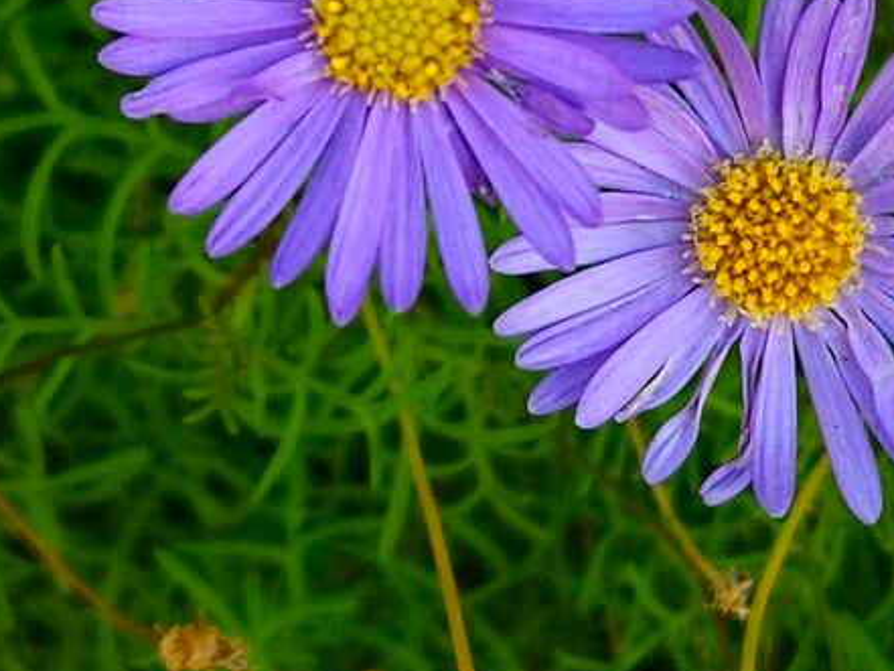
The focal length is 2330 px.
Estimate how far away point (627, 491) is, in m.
0.133
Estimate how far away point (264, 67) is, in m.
0.107
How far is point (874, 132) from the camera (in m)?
0.113
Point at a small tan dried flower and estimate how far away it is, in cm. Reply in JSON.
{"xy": [201, 651], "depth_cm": 11.1}
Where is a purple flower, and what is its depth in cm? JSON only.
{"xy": [390, 23], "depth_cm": 11.0}
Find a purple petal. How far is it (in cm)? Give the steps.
Pixel: (361, 217)
Endpoints: (337, 325), (384, 106)
Size in pixels = √((384 − 337)² + (325 − 106)²) = 224 px
True size ≈ 1.0 cm
Depth = focal length × true size ÷ size in pixels = 2330 × 1.0 ÷ 224 = 10.4 cm
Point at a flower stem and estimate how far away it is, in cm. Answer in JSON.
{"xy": [757, 617], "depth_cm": 11.5}
